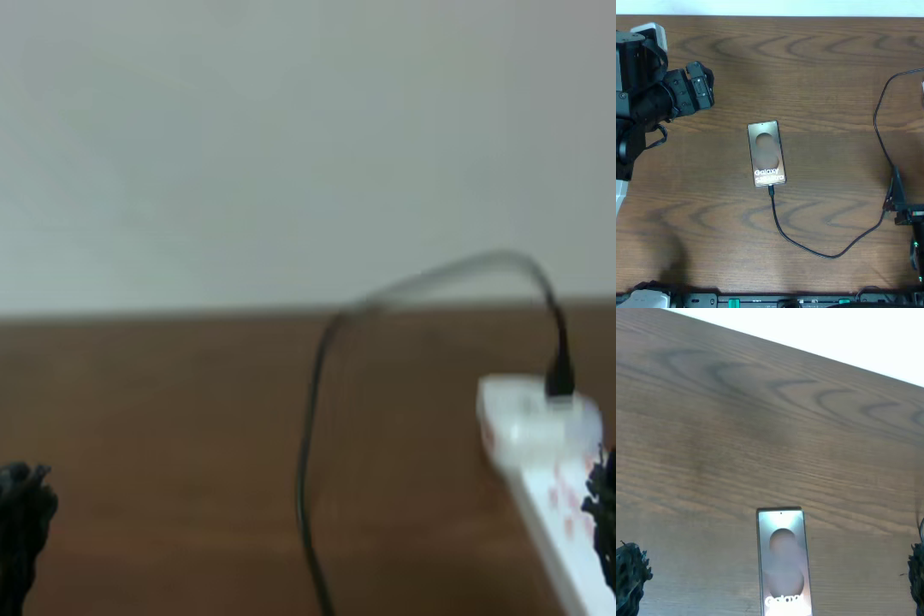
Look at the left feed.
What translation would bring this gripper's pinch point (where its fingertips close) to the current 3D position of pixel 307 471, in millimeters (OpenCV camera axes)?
(0, 82, 303)

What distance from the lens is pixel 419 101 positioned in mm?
563

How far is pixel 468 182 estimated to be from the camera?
0.593 metres

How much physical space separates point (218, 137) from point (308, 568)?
42.5cm

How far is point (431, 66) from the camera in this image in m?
0.550

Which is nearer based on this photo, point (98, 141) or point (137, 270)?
point (98, 141)

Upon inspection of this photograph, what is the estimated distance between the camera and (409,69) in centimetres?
55.2

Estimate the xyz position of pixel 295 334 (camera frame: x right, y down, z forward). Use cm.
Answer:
(-1.4, 2.8, 59.1)

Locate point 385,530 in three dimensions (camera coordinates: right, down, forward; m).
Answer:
(0.048, 0.138, 0.345)

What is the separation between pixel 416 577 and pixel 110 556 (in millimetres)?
183

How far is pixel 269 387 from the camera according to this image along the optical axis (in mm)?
499

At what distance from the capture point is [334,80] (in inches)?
21.86

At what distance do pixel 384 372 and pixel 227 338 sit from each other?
0.176m

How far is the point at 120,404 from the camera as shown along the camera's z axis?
0.488 metres

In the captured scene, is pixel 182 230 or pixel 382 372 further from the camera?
pixel 182 230

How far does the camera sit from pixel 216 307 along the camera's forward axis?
2.134ft

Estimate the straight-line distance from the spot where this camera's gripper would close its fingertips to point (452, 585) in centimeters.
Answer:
25.6

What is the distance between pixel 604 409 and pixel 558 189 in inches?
10.17

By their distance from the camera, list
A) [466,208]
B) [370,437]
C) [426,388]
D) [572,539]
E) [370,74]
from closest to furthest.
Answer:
[572,539] < [370,437] < [426,388] < [370,74] < [466,208]

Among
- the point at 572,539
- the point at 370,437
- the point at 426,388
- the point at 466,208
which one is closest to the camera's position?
the point at 572,539

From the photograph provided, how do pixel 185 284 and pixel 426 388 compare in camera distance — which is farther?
pixel 185 284

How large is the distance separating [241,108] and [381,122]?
142mm

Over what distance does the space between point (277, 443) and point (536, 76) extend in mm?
437

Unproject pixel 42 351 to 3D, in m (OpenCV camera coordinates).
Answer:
(-0.280, 0.046, 0.582)

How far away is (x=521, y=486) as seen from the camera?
34.9 cm

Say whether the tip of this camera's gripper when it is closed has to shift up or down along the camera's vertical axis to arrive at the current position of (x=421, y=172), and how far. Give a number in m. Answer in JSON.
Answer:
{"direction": "up", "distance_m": 0.179}

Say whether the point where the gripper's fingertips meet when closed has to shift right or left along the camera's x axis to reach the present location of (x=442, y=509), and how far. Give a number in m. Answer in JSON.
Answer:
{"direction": "right", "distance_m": 0.087}
